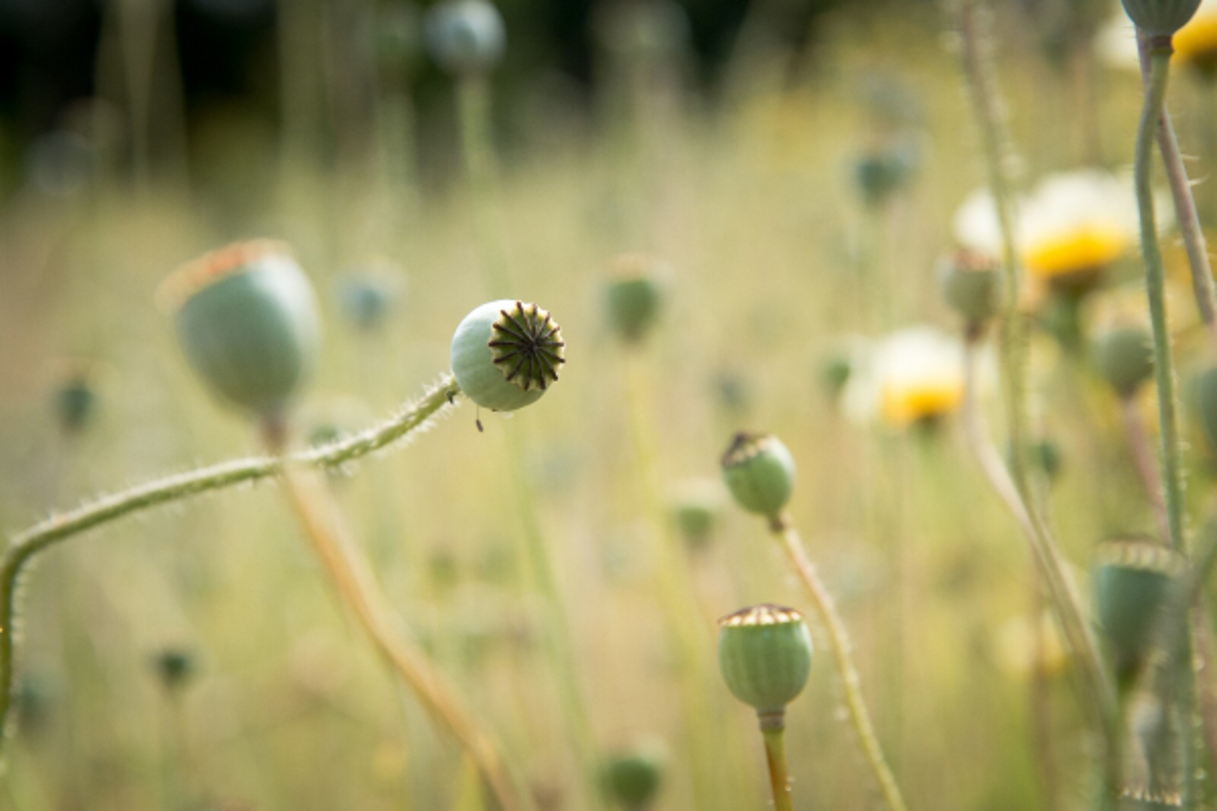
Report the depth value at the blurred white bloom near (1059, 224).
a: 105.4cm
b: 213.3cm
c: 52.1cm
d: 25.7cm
d
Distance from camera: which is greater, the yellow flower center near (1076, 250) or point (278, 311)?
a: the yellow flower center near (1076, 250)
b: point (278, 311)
a
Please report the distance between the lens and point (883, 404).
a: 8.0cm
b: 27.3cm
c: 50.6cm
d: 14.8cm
b
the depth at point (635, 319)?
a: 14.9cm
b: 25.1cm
b
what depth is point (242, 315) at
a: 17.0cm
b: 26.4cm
a
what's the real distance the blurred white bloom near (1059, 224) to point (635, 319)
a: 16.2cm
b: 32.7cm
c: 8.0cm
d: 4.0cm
c
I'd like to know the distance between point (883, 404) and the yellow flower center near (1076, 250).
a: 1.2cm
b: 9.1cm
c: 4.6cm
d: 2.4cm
c
